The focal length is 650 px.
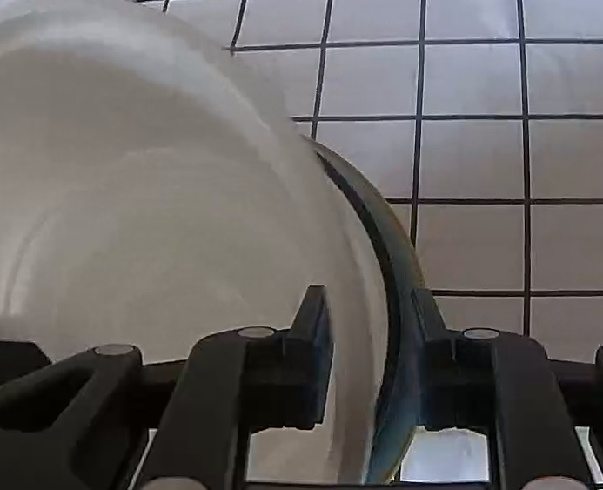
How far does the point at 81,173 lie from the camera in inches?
6.28

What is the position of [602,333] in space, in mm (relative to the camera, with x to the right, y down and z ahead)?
(108, 35, 216)

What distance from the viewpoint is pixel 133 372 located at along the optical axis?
0.286 feet

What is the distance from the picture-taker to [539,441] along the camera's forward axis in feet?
0.217

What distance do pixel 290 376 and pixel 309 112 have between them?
0.637 feet

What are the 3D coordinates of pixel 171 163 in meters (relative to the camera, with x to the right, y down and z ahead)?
(-0.032, -0.020, 0.159)

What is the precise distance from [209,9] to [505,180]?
16.6 cm

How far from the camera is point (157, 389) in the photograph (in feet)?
0.284

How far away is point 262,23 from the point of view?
29.1 centimetres

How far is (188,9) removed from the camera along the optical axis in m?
0.305

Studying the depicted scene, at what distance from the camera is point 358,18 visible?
10.96 inches

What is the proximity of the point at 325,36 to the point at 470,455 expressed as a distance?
187 mm

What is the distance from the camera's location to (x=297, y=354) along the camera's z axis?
9.4 centimetres

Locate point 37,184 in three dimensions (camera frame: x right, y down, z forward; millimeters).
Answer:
(-69, -14, 159)

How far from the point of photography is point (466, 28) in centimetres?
26.3

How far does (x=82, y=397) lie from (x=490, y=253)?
7.35 inches
